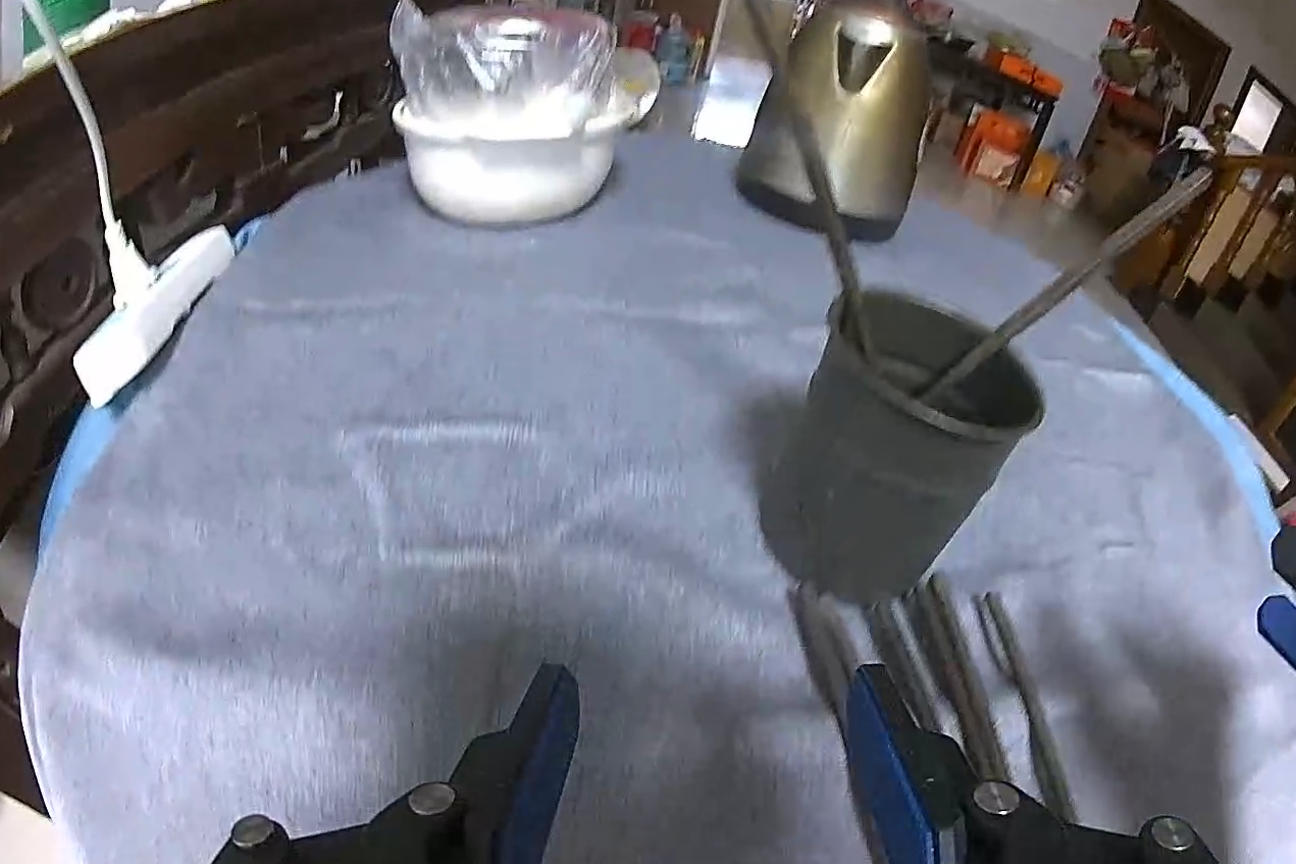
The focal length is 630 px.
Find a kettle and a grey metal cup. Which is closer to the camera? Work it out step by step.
Kettle: pixel (859, 64), depth ≈ 38.0 cm
Grey metal cup: pixel (875, 478), depth ≈ 19.8 cm
Comparison: 19.8 < 38.0
Closer to the camera: grey metal cup
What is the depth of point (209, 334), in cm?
27.4
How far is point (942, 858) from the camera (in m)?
0.07
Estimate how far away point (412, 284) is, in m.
0.34
